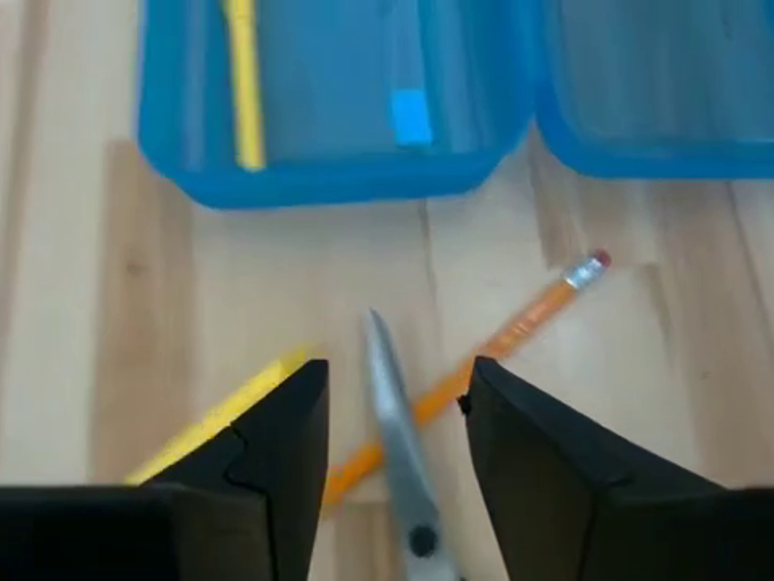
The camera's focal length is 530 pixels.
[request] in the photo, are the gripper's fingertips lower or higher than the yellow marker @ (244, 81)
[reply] lower
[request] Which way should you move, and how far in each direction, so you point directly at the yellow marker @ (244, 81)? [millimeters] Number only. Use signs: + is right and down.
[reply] -54, -62
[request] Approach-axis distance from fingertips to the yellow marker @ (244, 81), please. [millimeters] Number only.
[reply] 135
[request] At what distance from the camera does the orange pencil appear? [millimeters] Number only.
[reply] 199
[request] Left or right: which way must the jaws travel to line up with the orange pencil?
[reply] right
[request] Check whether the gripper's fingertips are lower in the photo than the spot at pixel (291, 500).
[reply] no
